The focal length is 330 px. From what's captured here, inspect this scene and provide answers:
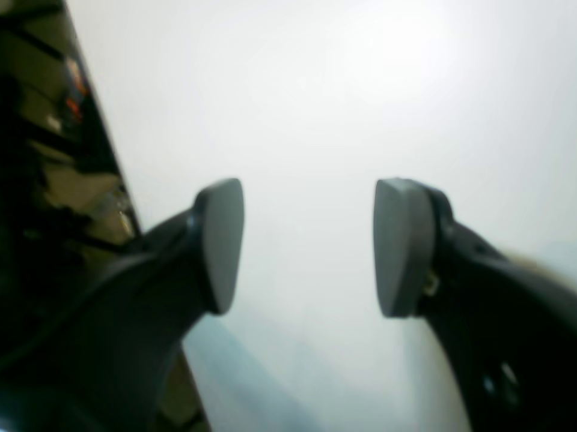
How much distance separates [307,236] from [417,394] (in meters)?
0.13

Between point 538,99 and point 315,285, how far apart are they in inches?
6.81

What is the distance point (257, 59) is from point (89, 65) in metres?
0.30

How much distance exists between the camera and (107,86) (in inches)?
15.98

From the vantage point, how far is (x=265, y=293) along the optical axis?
27.7 centimetres

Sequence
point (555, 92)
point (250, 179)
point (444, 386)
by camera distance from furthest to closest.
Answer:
point (250, 179)
point (444, 386)
point (555, 92)

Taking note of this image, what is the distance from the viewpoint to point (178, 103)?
0.32 metres

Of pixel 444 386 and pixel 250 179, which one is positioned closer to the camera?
pixel 444 386

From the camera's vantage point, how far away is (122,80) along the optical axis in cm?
37.9

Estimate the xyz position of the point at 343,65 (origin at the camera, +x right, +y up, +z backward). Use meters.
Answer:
(0.034, 0.092, -0.199)

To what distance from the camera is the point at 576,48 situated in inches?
5.03

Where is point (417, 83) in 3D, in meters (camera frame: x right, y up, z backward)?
(0.070, 0.072, -0.172)

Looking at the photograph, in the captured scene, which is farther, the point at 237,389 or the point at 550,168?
the point at 237,389

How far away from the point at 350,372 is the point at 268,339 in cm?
8.1

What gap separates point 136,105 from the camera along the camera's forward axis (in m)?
0.37

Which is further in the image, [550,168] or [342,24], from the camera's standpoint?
[342,24]

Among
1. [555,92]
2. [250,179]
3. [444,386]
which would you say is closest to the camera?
[555,92]

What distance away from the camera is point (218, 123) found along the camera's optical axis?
28.3 cm

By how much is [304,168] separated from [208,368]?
0.26 meters

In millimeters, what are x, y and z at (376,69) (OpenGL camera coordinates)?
(51, 85, -185)

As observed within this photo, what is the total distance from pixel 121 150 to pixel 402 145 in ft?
1.14

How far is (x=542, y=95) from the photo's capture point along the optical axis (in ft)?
0.45

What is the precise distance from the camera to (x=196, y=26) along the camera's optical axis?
28.3 cm
